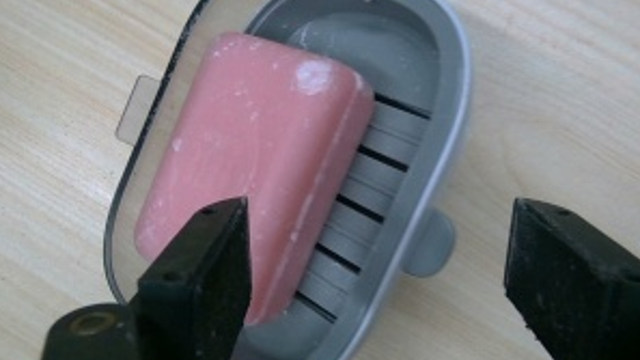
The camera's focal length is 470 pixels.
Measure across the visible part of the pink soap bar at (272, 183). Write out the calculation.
True size: about 5.8 cm
Edge pixels: (170, 139), (328, 208)
Size in pixels = sqrt((328 - 170)^2 + (208 - 139)^2) = 172 px
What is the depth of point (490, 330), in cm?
18.5
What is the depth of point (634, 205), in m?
0.178
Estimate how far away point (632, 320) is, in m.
0.068
